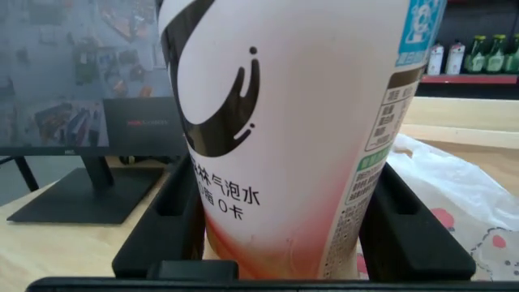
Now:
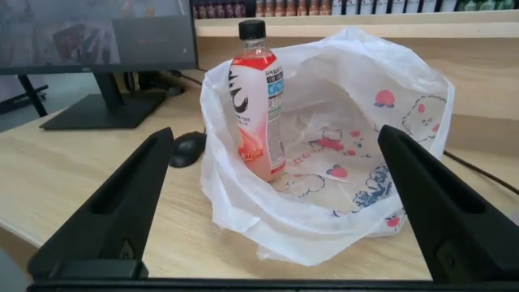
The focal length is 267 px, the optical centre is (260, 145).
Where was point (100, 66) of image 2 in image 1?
[86, 149]
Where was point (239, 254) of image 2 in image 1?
out of view
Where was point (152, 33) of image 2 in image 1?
[146, 115]
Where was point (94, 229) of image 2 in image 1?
on the gripper
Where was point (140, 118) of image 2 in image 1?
[129, 209]
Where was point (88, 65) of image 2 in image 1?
[73, 147]
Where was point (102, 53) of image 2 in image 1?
[89, 135]
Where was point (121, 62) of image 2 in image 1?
[109, 145]
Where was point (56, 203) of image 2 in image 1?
out of view
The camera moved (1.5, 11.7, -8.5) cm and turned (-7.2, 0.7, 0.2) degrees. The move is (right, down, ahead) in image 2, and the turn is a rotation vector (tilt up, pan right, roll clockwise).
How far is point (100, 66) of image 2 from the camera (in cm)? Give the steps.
In image 1: (86, 149)
Lens distortion: small
Corrected for the turn = (86, 149) rotated by (7.2, -0.7, -0.2) degrees = (80, 116)
Shift in y = 116 - 66 = 50 px
Pixels from centre = 116 - 145 = -29 px
Depth = (focal length * move down - pixels from centre * move ahead) / shift = (267 * 11.7 - (-29) * (-8.5)) / 50 = (3123.9 - 246.5) / 50 = 2877.4 / 50 = 57.5 cm
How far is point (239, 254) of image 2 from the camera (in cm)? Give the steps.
In image 1: out of view, so can't triangulate
Depth ≈ 29.0 cm
